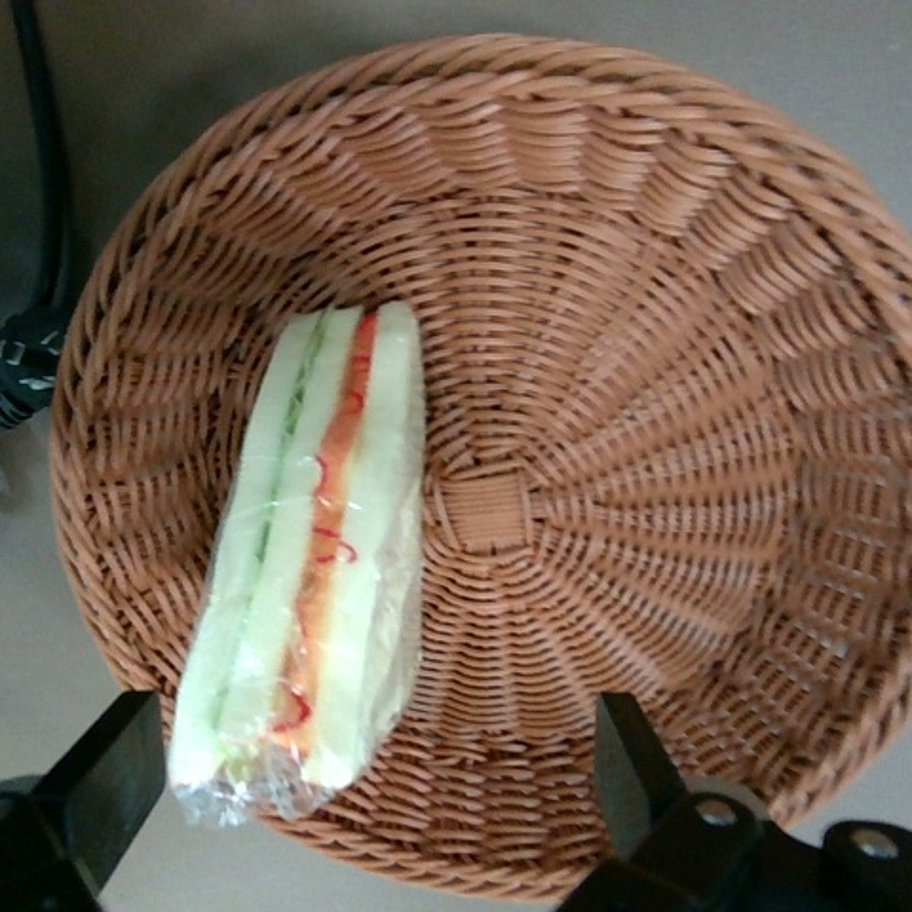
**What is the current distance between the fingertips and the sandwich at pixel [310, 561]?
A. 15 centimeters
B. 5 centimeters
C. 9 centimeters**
B

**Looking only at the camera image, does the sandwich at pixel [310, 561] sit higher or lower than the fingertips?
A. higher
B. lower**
A

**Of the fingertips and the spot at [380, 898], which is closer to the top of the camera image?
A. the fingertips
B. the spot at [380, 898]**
A

